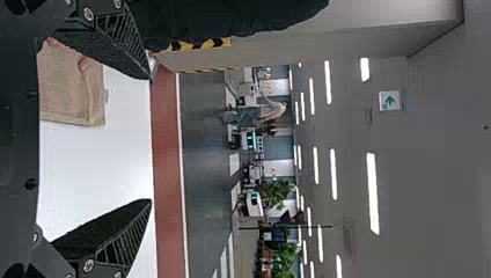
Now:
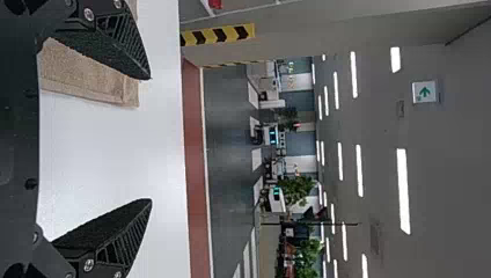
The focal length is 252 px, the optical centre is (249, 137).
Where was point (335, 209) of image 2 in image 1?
[311, 212]
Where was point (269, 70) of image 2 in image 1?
[247, 75]
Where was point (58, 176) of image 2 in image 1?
hidden
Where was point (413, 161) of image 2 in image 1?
[383, 165]
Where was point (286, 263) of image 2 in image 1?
[264, 267]
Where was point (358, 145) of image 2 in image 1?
[332, 149]
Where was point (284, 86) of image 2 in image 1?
[262, 91]
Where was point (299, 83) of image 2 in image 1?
[276, 89]
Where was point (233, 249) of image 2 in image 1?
[209, 255]
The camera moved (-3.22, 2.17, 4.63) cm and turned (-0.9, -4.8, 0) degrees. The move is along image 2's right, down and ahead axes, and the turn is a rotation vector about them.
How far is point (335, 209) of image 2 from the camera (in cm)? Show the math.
Match in image 1: (311, 212)
Lens distortion: small
Corrected for the turn = (311, 212) rotated by (0.9, 4.8, 0) degrees = (334, 209)
Parallax in x = 334 - 335 = -1 px, too small to triangulate
Depth ≈ 894.8 cm
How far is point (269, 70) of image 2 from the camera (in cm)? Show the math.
Match in image 1: (247, 75)
Lens distortion: small
Corrected for the turn = (247, 75) rotated by (0.9, 4.8, 0) degrees = (268, 71)
Parallax in x = 268 - 269 = -1 px, too small to triangulate
Depth ≈ 764.7 cm
